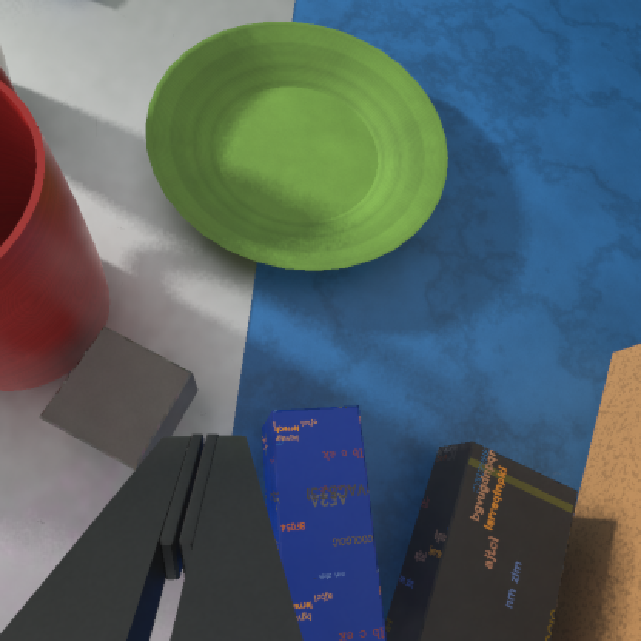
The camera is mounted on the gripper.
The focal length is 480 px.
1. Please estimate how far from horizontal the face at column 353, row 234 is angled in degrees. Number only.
26
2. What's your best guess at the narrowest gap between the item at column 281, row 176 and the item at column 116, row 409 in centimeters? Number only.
7
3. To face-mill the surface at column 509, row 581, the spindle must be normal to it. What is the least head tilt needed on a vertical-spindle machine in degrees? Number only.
0
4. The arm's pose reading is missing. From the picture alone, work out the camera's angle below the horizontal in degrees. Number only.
69
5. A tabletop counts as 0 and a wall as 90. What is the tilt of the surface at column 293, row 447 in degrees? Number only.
0
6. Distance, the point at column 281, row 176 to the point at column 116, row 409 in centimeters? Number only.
17
